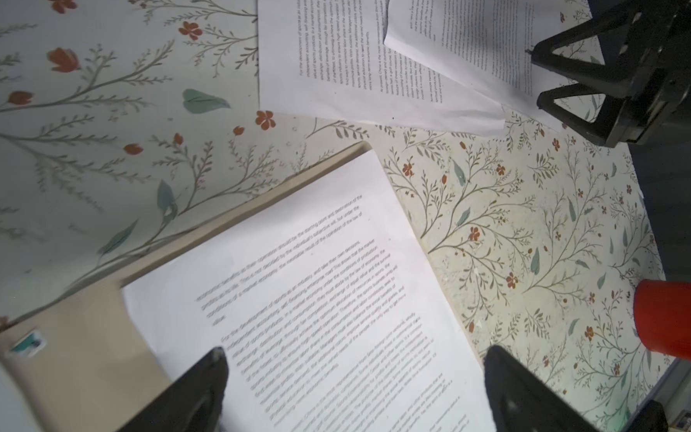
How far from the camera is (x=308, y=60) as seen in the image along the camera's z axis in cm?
23.8

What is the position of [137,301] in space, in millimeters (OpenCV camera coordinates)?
(-132, 51, 173)

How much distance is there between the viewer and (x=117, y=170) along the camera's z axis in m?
0.181

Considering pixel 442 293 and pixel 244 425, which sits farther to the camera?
pixel 442 293

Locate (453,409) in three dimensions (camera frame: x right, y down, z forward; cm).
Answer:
(10.6, 17.7, 25.4)

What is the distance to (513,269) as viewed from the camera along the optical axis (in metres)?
0.308

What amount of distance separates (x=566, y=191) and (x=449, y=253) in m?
0.233

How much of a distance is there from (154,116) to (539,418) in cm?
25.3

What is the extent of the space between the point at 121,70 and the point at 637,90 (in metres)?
0.389

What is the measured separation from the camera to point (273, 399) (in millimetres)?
197

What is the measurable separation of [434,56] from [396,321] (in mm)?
272

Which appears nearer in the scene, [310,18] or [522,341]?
[310,18]

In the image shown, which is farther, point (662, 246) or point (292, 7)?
point (662, 246)

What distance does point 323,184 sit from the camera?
0.227m

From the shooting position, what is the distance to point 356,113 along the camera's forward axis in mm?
251

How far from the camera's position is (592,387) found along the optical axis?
0.338 meters

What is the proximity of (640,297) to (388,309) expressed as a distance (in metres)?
0.452

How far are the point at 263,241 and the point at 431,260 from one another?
6.55 inches

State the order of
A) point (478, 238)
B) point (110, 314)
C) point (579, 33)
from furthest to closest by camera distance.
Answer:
point (478, 238) → point (579, 33) → point (110, 314)

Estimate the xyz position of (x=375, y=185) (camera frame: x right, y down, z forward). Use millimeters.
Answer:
(28, -26, 239)

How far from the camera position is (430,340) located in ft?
0.821

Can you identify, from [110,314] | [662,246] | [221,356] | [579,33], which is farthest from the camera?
[662,246]

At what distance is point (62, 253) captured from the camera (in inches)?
6.61
